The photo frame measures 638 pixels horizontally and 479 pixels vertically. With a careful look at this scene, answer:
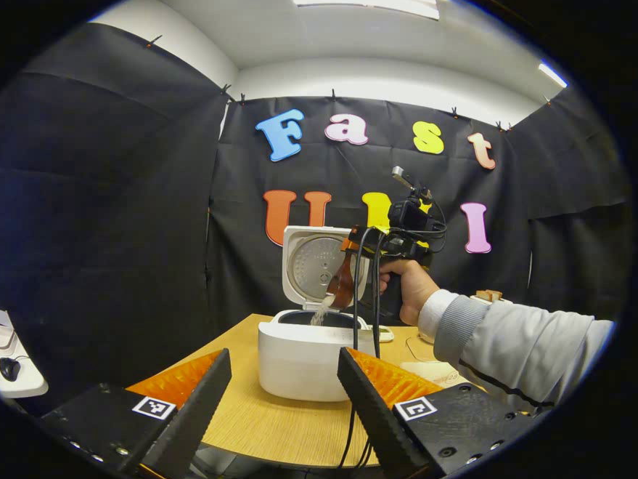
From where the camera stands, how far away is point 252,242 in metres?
0.998

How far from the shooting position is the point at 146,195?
2.161ft

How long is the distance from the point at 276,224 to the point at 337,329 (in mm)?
724

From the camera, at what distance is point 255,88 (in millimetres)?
1267

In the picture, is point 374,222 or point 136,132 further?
point 374,222

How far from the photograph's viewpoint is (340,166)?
1055 mm

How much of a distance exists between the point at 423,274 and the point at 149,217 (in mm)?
863

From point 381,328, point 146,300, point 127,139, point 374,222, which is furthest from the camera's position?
point 374,222

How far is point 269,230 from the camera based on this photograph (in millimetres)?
1017

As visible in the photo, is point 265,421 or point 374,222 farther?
point 374,222

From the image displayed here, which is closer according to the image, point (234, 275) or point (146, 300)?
point (146, 300)

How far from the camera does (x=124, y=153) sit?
20.95 inches

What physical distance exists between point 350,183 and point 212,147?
68.9cm

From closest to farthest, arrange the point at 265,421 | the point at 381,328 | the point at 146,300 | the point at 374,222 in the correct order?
the point at 265,421
the point at 146,300
the point at 381,328
the point at 374,222

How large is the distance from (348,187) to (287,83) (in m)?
1.041

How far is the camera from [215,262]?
986 millimetres

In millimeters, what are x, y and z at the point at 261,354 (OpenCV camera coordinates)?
(-94, 223, 344)

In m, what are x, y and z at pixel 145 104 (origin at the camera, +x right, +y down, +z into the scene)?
(-0.633, -0.611, 0.547)

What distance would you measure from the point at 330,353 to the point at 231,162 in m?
1.046

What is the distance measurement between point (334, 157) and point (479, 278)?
3.235 ft

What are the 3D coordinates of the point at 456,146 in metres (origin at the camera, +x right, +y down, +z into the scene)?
(0.783, -0.595, 1.040)

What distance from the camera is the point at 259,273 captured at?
98.5 centimetres

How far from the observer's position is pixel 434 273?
3.218ft
